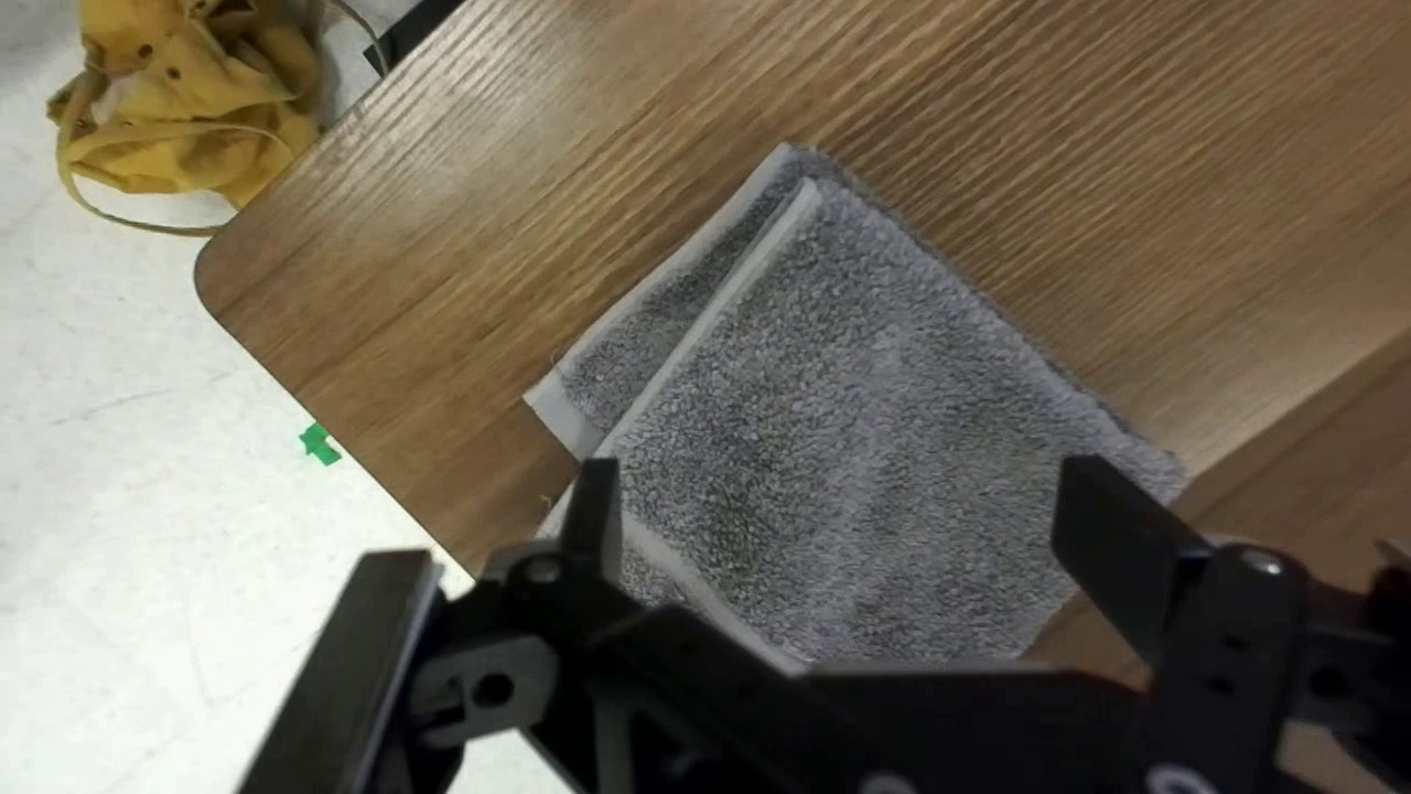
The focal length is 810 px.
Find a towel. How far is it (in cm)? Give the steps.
Location: (860, 386)
Opposite edges: (630, 291), (1037, 637)
Apparent size = √((1037 - 630)² + (637 - 291)²) = 534 px
Actual size ≈ 17.1 cm
Depth = focal length · actual size / apparent size = 810 · 17.1 / 534 = 25.9 cm
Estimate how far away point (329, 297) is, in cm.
26.4
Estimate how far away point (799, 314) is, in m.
0.236
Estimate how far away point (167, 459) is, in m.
0.937
